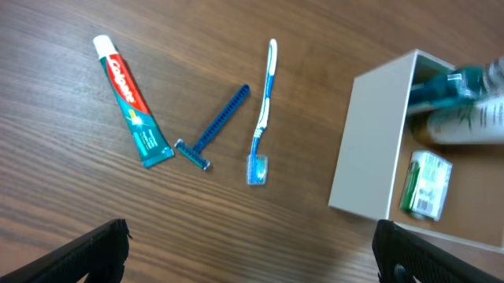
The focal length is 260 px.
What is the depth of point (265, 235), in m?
0.314
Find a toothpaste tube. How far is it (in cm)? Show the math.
Pixel: (129, 102)
Edge pixels: (97, 36), (160, 161)
Span in the image = √((160 − 97)² + (161 − 36)²) = 140 px
Actual span ≈ 14.7 cm
Depth = focal length × actual span / span in the image = 260 × 14.7 / 140 = 27.3 cm
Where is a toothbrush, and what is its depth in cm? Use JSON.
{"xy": [262, 114], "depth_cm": 31.7}
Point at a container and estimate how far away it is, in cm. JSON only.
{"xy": [370, 149], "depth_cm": 28.8}
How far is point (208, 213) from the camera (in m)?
0.297
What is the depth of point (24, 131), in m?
0.254
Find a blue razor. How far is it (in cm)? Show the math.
Pixel: (214, 129)
Edge pixels: (189, 158), (248, 86)
Span in the image = √((248 − 189)² + (158 − 86)²) = 93 px
Actual span ≈ 11.2 cm
Depth = focal length × actual span / span in the image = 260 × 11.2 / 93 = 31.3 cm
